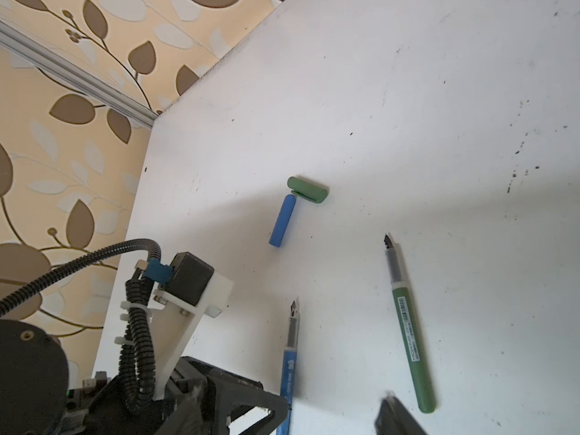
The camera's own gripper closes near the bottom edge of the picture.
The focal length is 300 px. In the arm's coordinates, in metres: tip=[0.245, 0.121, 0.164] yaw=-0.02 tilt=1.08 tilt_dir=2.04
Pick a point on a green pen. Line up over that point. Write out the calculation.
Green pen: at (410, 336)
Spot straight below the gripper: (443, 400)
Error right in the picture ≈ -0.011 m
Error up in the picture ≈ 0.039 m
Picture right, in the arm's axes = (cos(yaw), sin(yaw)) = (cos(-0.02), sin(-0.02)) = (1.000, -0.020)
Picture up, in the arm's axes = (-sin(yaw), cos(yaw)) = (0.020, 1.000)
Move = error right × picture right + error up × picture up = -0.011 × (1.000, -0.020) + 0.039 × (0.020, 1.000) = (-0.010, 0.039) m
Goal = tip + move = (0.245, 0.121) + (-0.010, 0.039) = (0.235, 0.160) m
Length of the move = √((-0.010)² + 0.039²) = 0.040 m
Lined up before the move (within 0.02 m)? 0.040 ≥ 0.02, so no
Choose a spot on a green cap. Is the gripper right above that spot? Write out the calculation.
Green cap: at (307, 189)
Spot straight below the gripper: (443, 400)
Error right in the picture ≈ -0.095 m
Error up in the picture ≈ 0.192 m
Picture right, in the arm's axes = (cos(yaw), sin(yaw)) = (cos(-0.02), sin(-0.02)) = (1.000, -0.020)
Picture up, in the arm's axes = (-sin(yaw), cos(yaw)) = (0.020, 1.000)
Move = error right × picture right + error up × picture up = -0.095 × (1.000, -0.020) + 0.192 × (0.020, 1.000) = (-0.091, 0.194) m
Goal = tip + move = (0.245, 0.121) + (-0.091, 0.194) = (0.154, 0.315) m
Length of the move = √((-0.091)² + 0.194²) = 0.214 m
Lined up (within 0.02 m)? 0.214 ≥ 0.02, so no
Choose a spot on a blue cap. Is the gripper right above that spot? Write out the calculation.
Blue cap: at (282, 220)
Spot straight below the gripper: (443, 400)
Error right in the picture ≈ -0.134 m
Error up in the picture ≈ 0.172 m
Picture right, in the arm's axes = (cos(yaw), sin(yaw)) = (cos(-0.02), sin(-0.02)) = (1.000, -0.020)
Picture up, in the arm's axes = (-sin(yaw), cos(yaw)) = (0.020, 1.000)
Move = error right × picture right + error up × picture up = -0.134 × (1.000, -0.020) + 0.172 × (0.020, 1.000) = (-0.131, 0.175) m
Goal = tip + move = (0.245, 0.121) + (-0.131, 0.175) = (0.114, 0.296) m
Length of the move = √((-0.131)² + 0.175²) = 0.219 m
Lined up (within 0.02 m)? 0.219 ≥ 0.02, so no
